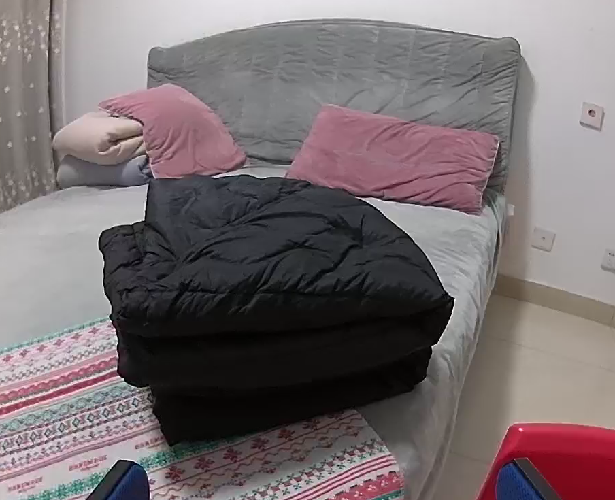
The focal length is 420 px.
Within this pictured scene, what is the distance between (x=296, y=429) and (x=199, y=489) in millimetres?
114

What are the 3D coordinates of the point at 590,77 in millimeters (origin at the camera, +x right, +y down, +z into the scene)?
(1026, -721, 1243)

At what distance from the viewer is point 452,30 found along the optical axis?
4.674 feet

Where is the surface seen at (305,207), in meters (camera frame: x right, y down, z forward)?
(-0.002, -0.044, 0.438)

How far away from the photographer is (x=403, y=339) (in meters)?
0.357

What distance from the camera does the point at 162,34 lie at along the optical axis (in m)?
2.017

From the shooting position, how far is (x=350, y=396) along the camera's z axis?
1.317 ft

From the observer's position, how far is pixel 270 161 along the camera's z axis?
68.68 inches

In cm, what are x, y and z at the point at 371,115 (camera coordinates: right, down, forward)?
(22.4, -49.5, 147.6)

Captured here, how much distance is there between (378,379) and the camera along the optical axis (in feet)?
1.354

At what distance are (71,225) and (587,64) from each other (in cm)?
183.2

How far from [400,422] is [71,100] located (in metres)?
2.959

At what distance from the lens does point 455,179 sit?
1253 millimetres

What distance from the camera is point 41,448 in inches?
12.64

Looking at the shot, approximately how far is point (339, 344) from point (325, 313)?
3.3cm

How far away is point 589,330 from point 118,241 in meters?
1.617

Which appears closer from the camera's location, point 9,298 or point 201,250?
point 201,250

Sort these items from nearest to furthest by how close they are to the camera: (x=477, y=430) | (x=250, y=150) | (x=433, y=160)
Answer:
1. (x=477, y=430)
2. (x=433, y=160)
3. (x=250, y=150)

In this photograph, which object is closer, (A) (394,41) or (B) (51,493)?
(B) (51,493)

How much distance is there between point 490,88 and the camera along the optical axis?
135.6 cm

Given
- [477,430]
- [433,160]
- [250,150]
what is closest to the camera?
[477,430]

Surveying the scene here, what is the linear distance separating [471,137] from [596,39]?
705mm

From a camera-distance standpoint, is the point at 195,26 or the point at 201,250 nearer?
the point at 201,250
